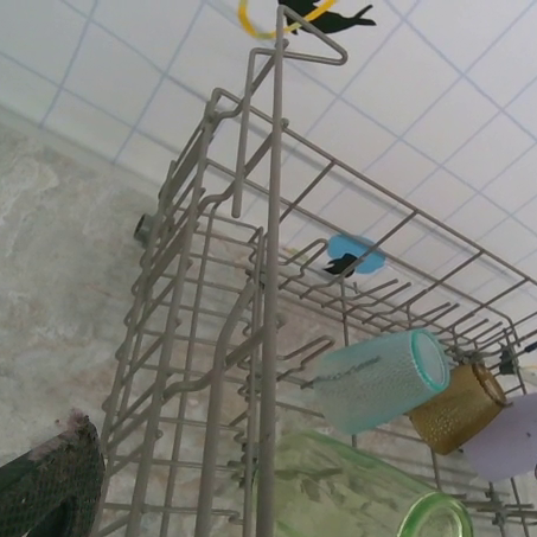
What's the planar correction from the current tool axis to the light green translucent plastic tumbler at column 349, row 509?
Right: 1.6 cm, down: 17.8 cm

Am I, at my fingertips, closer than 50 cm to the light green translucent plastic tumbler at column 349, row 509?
Yep

